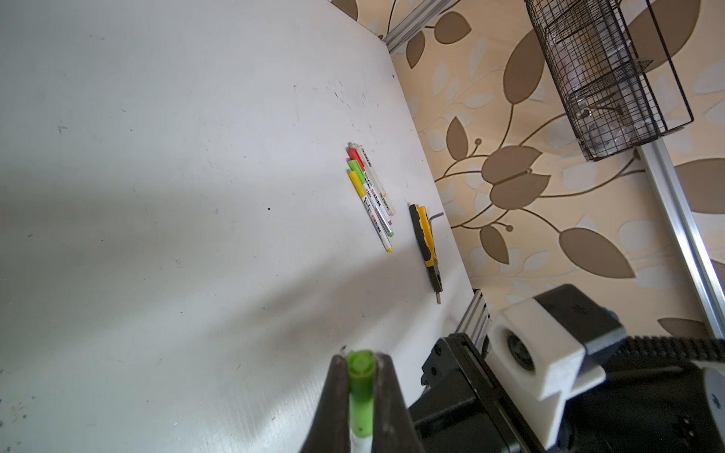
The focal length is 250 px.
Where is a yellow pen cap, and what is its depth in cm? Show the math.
Location: (353, 175)
Endpoints: (351, 171), (364, 196)
Size in pixels = √((364 - 351)² + (196 - 171)²) = 28 px
Real size ≈ 4.4 cm
Depth = focal length · real size / size in pixels = 250 · 4.4 / 28 = 39.3 cm
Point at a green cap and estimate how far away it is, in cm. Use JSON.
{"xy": [361, 359], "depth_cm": 9.3}
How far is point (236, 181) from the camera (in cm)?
26.2
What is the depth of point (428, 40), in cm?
71.4
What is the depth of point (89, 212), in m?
0.175
